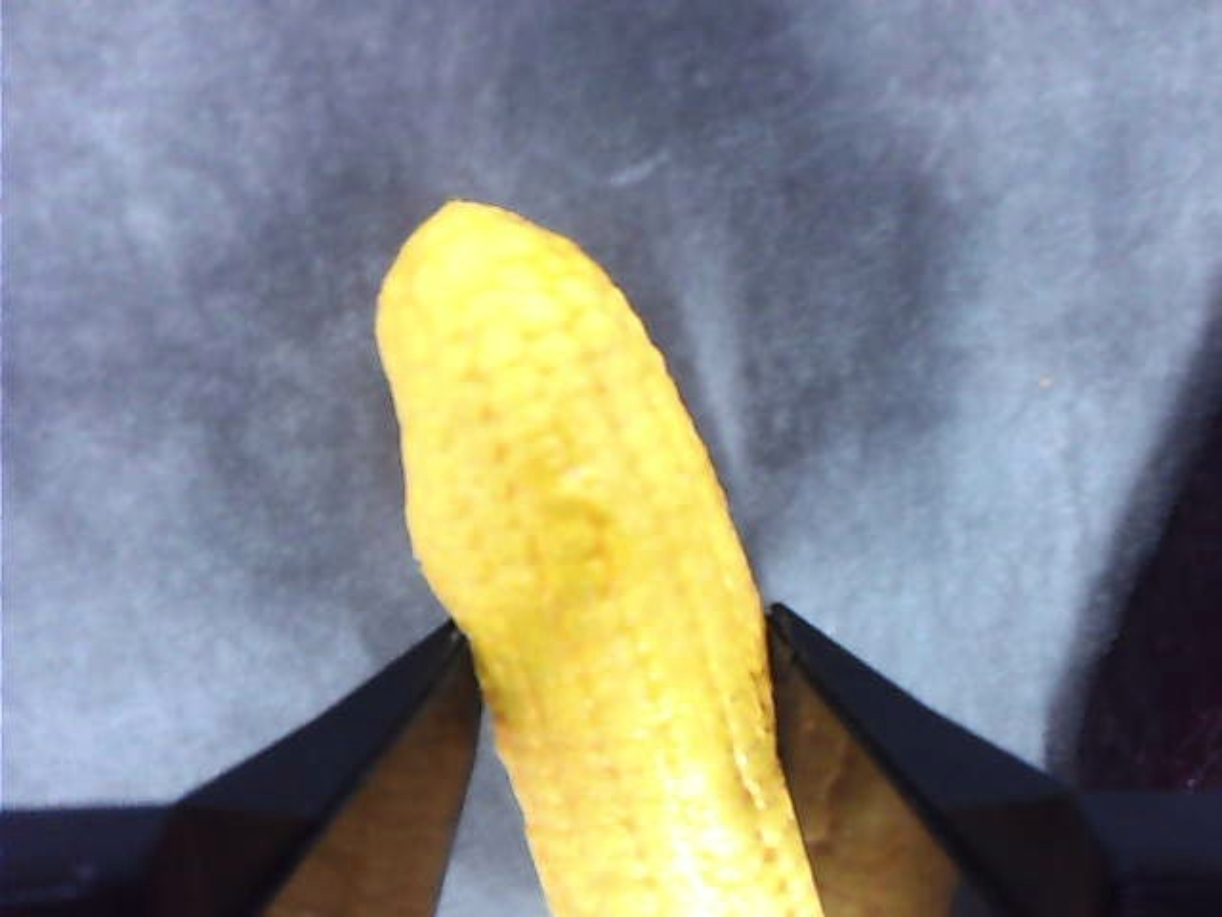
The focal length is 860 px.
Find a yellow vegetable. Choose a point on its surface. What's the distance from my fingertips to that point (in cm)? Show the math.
Where the fingertips would meet: pixel (624, 634), depth ≈ 13.3 cm
Yellow vegetable: pixel (575, 539), depth ≈ 11.1 cm
Forward = object depth − fingertip depth = 11.1 − 13.3 = -2.2 cm
Right of the fingertips ≈ -0.6 cm
Down from the fingertips ≈ -1.7 cm
Total distance = √(forward² + right² + down²) = √((-2.2)² + (-0.6)² + (-1.7)²) = 2.8 cm
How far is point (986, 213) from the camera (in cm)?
14.3
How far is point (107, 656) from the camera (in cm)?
15.0
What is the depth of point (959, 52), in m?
0.137
